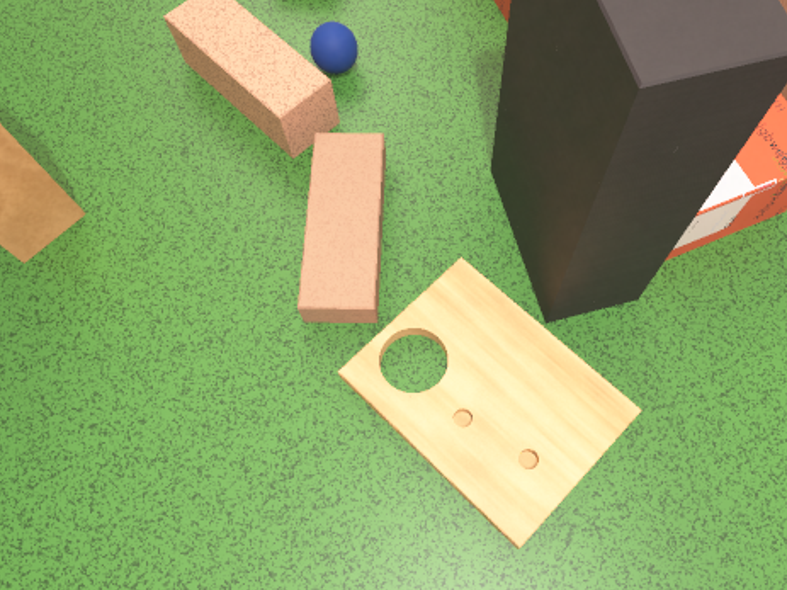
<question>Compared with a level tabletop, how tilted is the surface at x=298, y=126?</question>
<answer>90 deg.</answer>
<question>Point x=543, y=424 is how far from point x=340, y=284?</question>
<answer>4 inches.</answer>
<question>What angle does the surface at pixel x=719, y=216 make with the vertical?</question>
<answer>0 deg.</answer>
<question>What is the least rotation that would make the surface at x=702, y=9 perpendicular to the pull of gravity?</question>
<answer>0 deg.</answer>
